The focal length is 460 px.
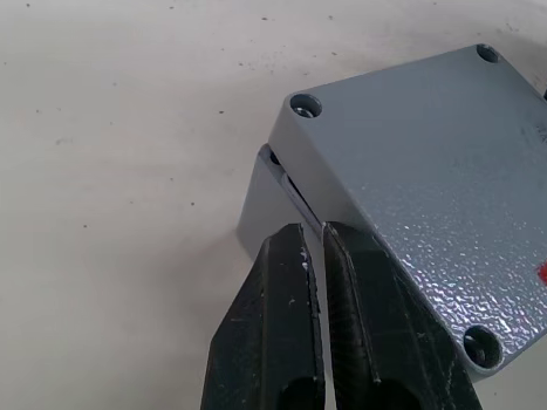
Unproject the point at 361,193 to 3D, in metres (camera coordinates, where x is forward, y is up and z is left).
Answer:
(0.096, 0.002, -0.018)

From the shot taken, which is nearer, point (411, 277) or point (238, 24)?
point (411, 277)

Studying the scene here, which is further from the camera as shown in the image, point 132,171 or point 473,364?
point 132,171

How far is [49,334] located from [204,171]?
6.5cm

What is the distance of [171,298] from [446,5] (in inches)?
8.33

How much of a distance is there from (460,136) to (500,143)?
0.011 m

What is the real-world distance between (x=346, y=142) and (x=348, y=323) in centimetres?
4.5

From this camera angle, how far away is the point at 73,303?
4.75 inches

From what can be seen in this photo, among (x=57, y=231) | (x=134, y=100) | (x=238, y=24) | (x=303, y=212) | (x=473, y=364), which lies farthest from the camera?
(x=238, y=24)

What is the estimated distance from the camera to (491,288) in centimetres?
9.3

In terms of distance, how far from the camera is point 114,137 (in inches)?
5.90

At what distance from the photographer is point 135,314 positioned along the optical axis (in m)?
0.123

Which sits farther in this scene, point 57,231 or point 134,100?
point 134,100

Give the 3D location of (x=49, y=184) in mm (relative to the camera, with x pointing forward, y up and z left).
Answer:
(137, 6, 67)

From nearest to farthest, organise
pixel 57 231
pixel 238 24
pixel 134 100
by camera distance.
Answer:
pixel 57 231
pixel 134 100
pixel 238 24

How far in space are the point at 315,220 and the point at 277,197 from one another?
0.046 ft

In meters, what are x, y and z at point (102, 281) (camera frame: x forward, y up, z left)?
(0.125, -0.021, 0.046)

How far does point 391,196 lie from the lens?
10.0 centimetres

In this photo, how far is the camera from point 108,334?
11.9 centimetres

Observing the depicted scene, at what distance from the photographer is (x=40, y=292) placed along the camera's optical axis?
4.74 inches

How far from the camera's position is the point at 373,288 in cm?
7.2

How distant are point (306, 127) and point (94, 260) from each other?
71mm

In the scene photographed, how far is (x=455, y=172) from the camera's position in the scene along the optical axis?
0.108m
